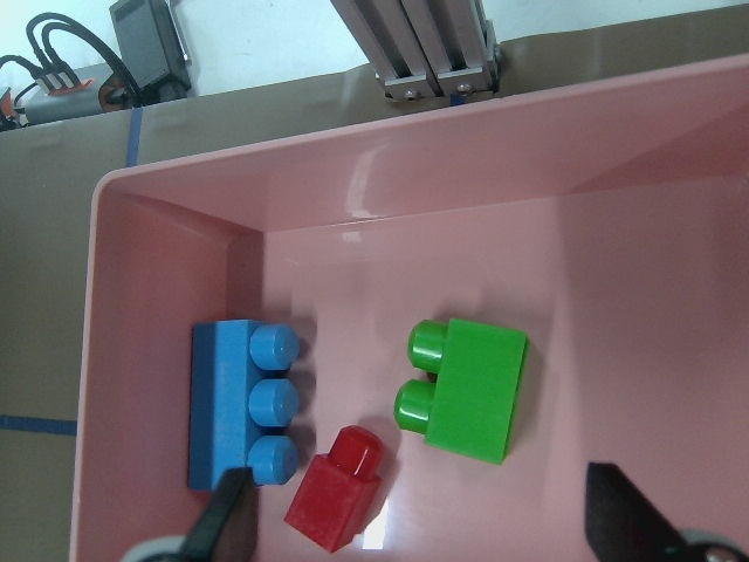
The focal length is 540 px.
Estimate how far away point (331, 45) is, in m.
0.444
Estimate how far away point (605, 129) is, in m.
0.226
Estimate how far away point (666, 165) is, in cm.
25.9
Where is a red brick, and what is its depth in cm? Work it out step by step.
Position in the image: (339, 489)
Edges: (313, 541), (368, 431)
Span in pixels = √((368 − 313)² + (541 − 431)²) = 123 px
True span ≈ 6.2 cm
Distance from the camera = focal length × true span ÷ span in pixels = 540 × 6.2 ÷ 123 = 27.2 cm
